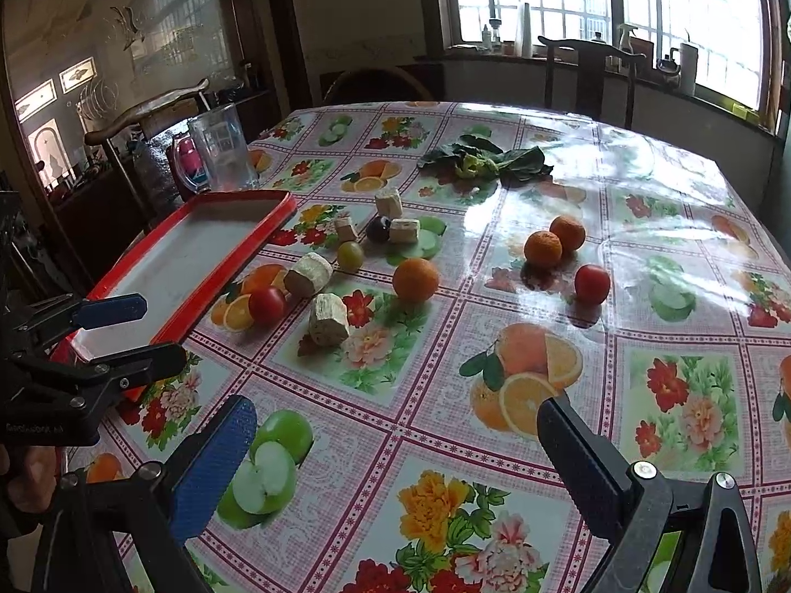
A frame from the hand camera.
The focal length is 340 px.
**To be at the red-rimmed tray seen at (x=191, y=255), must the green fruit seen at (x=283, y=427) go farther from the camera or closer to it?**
Farther

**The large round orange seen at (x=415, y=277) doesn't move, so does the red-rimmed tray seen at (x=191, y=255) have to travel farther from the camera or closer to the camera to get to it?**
Closer

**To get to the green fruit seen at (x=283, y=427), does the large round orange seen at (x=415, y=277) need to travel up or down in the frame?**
Down

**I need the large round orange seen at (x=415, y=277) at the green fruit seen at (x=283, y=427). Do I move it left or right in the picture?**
Left

